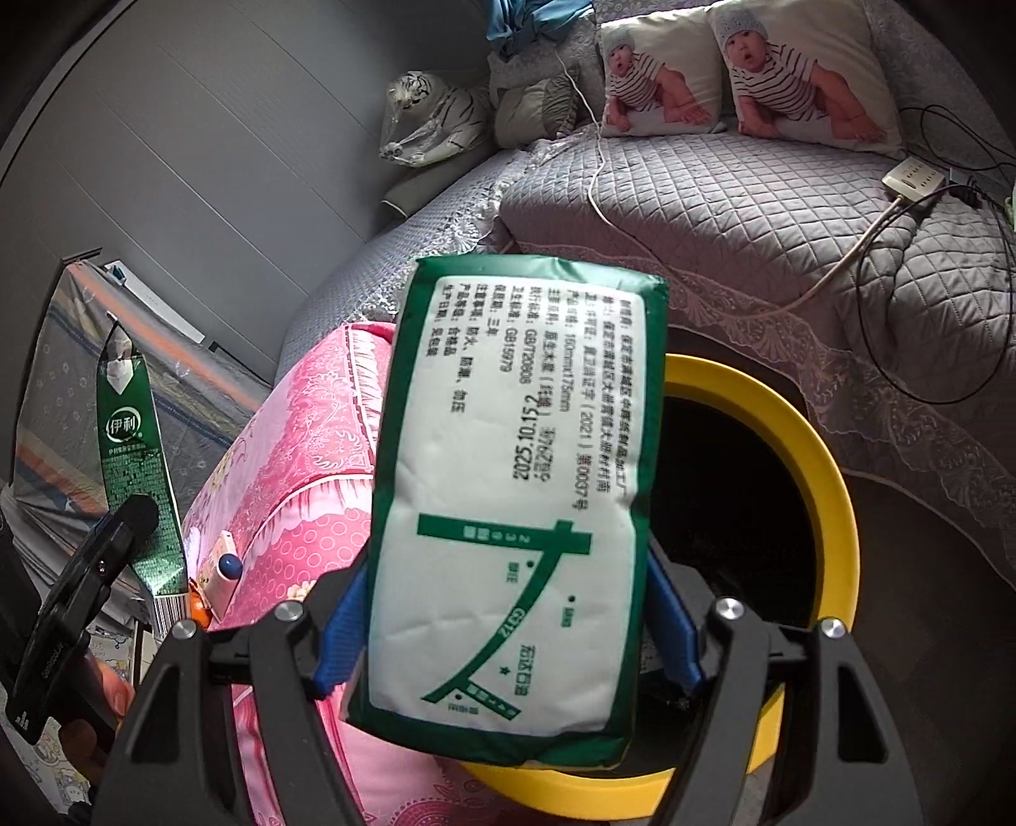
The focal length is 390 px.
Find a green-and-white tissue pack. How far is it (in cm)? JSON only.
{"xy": [515, 509], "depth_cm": 8.9}
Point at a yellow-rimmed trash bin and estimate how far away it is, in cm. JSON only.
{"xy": [820, 458], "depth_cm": 14.3}
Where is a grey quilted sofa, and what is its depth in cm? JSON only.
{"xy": [731, 204], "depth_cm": 41.3}
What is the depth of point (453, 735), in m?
0.077
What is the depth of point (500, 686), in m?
0.079
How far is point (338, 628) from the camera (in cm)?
7.4
